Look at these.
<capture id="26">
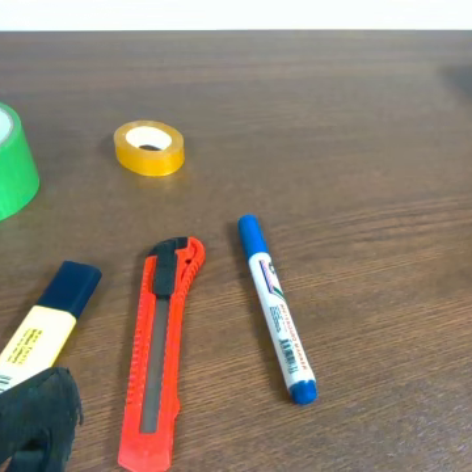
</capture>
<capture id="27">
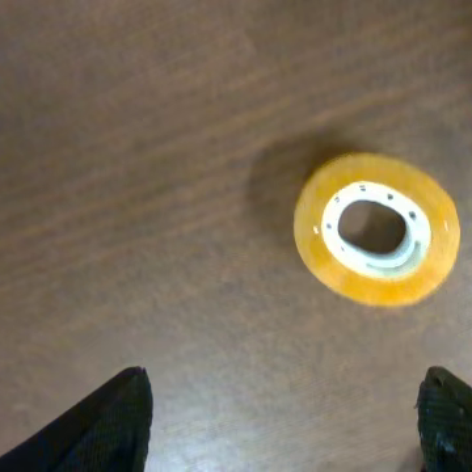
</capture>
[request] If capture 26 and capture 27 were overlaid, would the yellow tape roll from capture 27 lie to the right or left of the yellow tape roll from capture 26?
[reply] right
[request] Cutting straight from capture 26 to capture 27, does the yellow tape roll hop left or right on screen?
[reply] right
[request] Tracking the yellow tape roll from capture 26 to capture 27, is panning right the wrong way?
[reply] no
